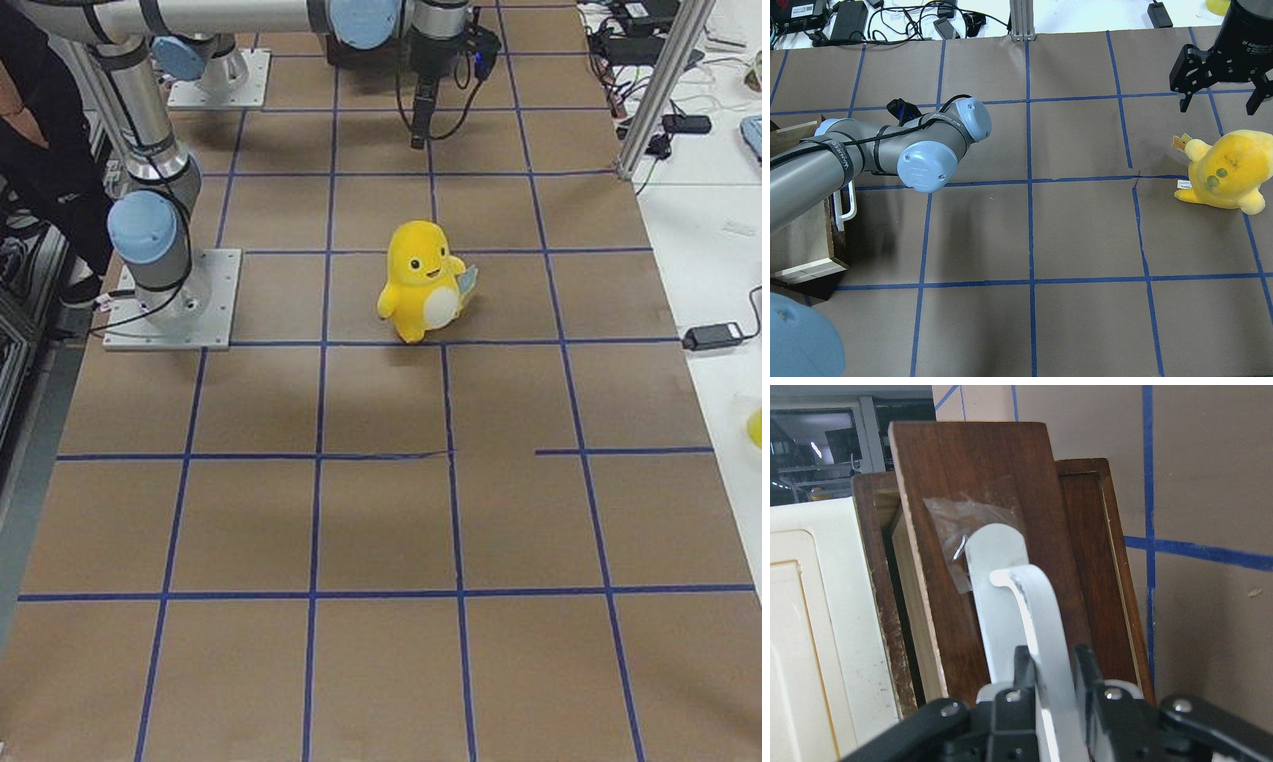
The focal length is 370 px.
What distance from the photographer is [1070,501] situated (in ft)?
1.006

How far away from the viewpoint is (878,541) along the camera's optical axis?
0.815 feet

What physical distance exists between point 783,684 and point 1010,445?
7.94 inches

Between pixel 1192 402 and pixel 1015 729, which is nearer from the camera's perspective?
pixel 1015 729

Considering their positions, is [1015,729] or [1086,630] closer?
[1015,729]

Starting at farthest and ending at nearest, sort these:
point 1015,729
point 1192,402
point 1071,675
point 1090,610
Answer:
point 1090,610 > point 1192,402 > point 1071,675 > point 1015,729

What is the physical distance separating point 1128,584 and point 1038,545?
0.156 meters

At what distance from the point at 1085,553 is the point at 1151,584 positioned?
6.0 cm

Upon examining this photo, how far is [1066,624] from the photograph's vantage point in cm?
19.7

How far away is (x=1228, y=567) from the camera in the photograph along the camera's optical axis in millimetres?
235

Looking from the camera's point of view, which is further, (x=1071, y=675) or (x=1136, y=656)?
(x=1136, y=656)

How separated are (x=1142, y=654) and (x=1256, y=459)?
0.591ft

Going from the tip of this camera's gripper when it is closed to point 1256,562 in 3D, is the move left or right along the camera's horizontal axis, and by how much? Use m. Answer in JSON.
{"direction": "right", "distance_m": 0.124}

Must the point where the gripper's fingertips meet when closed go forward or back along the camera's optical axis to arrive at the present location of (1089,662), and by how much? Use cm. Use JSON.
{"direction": "back", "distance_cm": 2.5}

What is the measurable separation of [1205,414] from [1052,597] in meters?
0.170

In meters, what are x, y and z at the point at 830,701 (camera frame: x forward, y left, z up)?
(0.237, 0.127, -0.084)

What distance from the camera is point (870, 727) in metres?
0.245

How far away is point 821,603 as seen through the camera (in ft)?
0.783

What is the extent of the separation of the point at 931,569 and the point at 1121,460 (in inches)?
8.22

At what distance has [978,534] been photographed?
0.171 m

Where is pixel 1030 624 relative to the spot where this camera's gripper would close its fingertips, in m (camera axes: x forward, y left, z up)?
(-0.019, 0.010, 0.019)

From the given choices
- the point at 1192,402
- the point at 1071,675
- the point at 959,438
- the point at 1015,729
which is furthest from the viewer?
the point at 1192,402

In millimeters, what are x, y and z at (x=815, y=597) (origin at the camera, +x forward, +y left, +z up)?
(238, 137, -16)

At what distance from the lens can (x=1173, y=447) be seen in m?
0.257

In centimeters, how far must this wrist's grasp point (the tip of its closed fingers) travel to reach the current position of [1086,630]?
5.0

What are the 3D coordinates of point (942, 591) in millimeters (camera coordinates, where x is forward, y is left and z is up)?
(165, 38, -9)

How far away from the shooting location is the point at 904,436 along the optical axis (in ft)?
0.542
